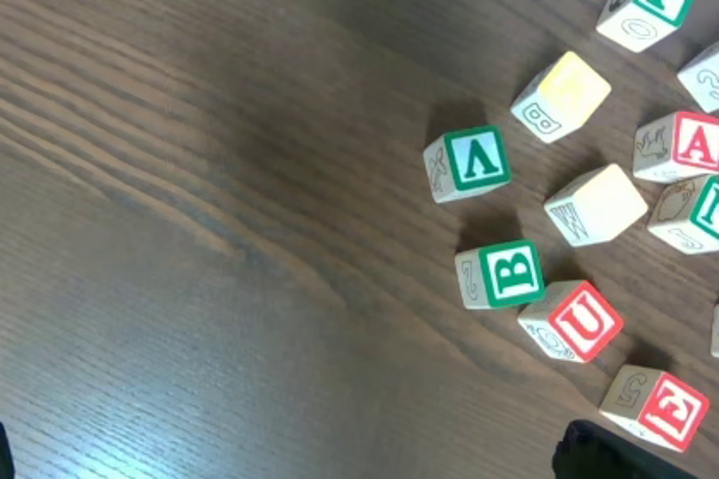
- the yellow cube near x=555, y=107 relative offset (hand frame) (centimeters; count right and down and forward as positive): [14, -2, 22]
- forward distance from the jaw tips along the tool axis to the red-faced cube near x=573, y=323 (centimeters): 16
- the red-faced cube near x=573, y=323 left-right relation to gripper: right
